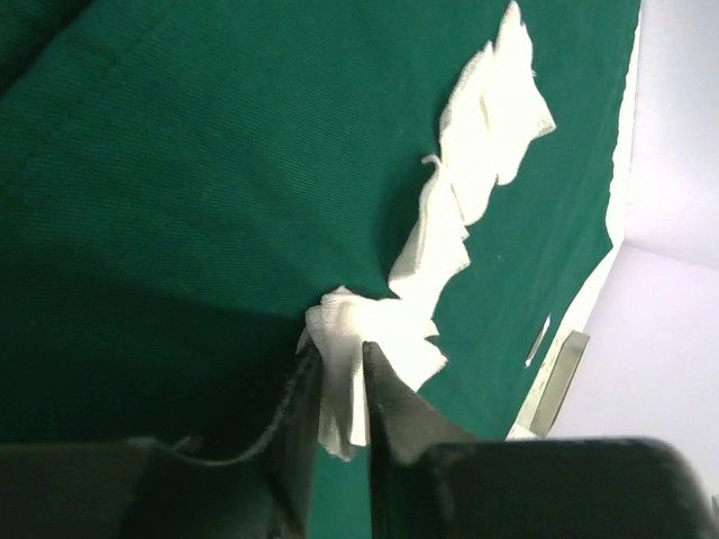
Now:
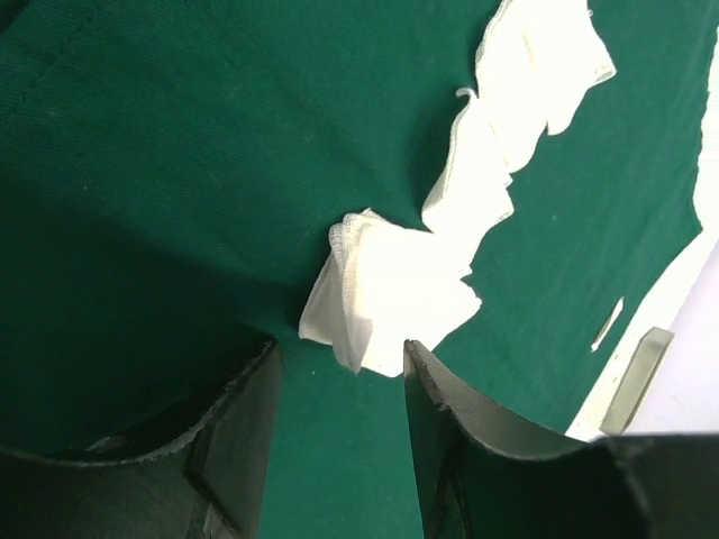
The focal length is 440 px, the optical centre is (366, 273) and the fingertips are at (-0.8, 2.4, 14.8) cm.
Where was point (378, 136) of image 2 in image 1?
[350, 214]
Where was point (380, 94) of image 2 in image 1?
[352, 172]
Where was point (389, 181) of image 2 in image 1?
[359, 255]
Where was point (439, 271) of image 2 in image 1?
[406, 336]
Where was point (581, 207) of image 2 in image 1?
[521, 244]
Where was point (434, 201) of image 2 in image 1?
[404, 273]
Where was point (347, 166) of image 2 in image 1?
[320, 248]
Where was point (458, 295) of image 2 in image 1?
[422, 352]
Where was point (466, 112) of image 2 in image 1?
[435, 185]
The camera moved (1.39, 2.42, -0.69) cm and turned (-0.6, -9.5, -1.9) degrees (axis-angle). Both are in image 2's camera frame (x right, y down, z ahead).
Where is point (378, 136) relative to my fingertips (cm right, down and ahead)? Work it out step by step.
Same point in image 1: (350, 214)
Lens distortion: small
Corrected for the turn = (350, 214) rotated by (0.6, 9.5, 1.9) degrees = (425, 210)
Parallax in y = 210 − 136 = 74 px
Pixels from centre = 210 − 273 = -63 px
Depth = (focal length × move down − pixels from centre × move ahead) ÷ parallax = (440 × 2.42 − (-63) × (-0.69)) ÷ 74 = (1064.8 − 43.47) ÷ 74 = 1021.33 ÷ 74 = 13.8 cm
Right of the camera = (x − centre x) × depth ÷ focal length = (378 − 366) × 13.8 ÷ 440 = 0.4 cm
Down from the camera = (y − centre y) × depth ÷ focal length = (136 − 273) × 13.8 ÷ 440 = -4.3 cm
From the fingertips = (right, down, depth) − fingertips = (0.4, -4.3, 13.8) − (-0.8, 2.4, 14.8) = (1.2, -6.7, -1.0) cm
Is that point where the fingertips would close? no
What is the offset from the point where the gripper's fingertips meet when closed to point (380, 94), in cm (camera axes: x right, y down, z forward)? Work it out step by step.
Same point in image 1: (352, 172)
Lens distortion: small
Corrected for the turn = (352, 172) rotated by (0.6, 9.5, 1.9) degrees = (429, 167)
Parallax in y = 167 − 94 = 73 px
Pixels from centre = 167 − 273 = -106 px
Depth = (focal length × move down − pixels from centre × move ahead) ÷ parallax = (440 × 2.42 − (-106) × (-0.69)) ÷ 73 = (1064.8 − 73.14) ÷ 73 = 991.66 ÷ 73 = 13.6 cm
Right of the camera = (x − centre x) × depth ÷ focal length = (380 − 366) × 13.6 ÷ 440 = 0.4 cm
Down from the camera = (y − centre y) × depth ÷ focal length = (94 − 273) × 13.6 ÷ 440 = -5.5 cm
From the fingertips = (right, down, depth) − fingertips = (0.4, -5.5, 13.6) − (-0.8, 2.4, 14.8) = (1.2, -7.9, -1.2) cm
Is that point where the fingertips would close? no
